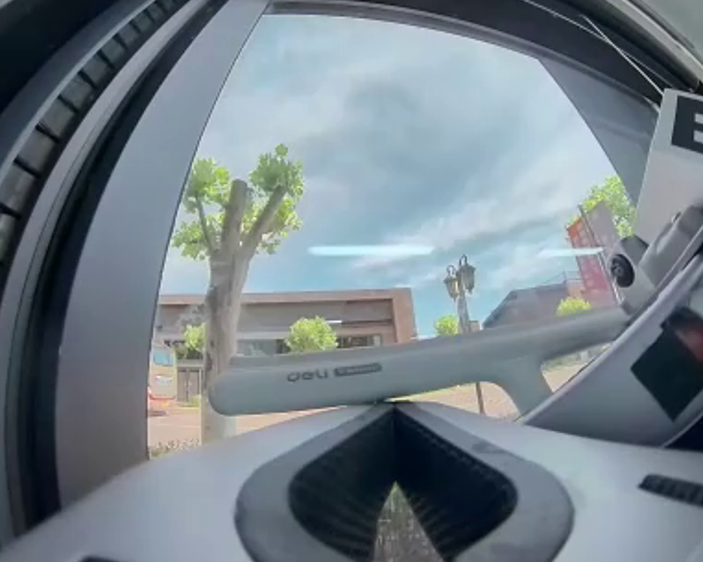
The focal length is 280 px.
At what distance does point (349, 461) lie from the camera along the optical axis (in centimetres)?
8.1

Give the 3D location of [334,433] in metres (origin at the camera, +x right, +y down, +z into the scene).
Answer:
(-0.006, 0.048, 0.082)

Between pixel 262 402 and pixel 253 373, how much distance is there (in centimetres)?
1.2

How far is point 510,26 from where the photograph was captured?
265 mm

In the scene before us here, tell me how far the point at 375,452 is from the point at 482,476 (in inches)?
1.66

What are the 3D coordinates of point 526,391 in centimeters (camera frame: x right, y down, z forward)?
(7.6, 5.1, 10.5)

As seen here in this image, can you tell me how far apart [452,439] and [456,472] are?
1.0cm

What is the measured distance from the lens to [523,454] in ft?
0.196

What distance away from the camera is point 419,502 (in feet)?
0.287

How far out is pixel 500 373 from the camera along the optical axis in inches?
4.21

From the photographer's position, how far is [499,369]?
10.7cm

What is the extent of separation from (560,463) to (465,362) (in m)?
0.058

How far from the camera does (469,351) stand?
0.110 meters

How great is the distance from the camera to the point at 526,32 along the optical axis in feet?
0.877

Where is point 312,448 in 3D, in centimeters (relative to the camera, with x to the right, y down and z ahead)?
(-1.2, 4.8, 7.4)

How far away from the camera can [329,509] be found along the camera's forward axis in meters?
0.072

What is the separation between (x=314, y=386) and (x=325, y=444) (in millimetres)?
31
